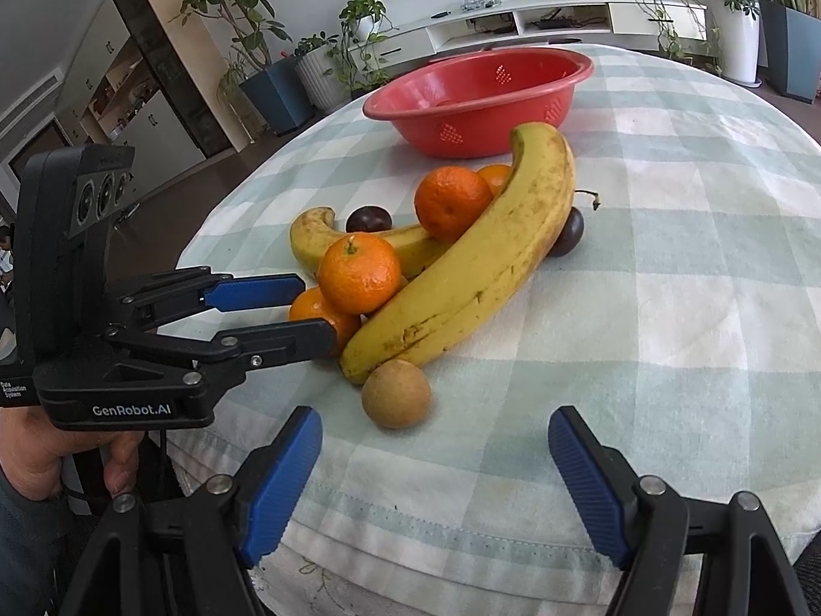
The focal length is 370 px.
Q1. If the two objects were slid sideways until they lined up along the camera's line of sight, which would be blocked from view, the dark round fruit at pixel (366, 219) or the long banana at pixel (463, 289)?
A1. The dark round fruit

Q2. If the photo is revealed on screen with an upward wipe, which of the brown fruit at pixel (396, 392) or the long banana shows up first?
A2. The brown fruit

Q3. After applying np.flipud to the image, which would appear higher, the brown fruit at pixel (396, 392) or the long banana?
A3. The brown fruit

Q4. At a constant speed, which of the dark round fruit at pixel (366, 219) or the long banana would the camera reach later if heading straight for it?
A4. The dark round fruit

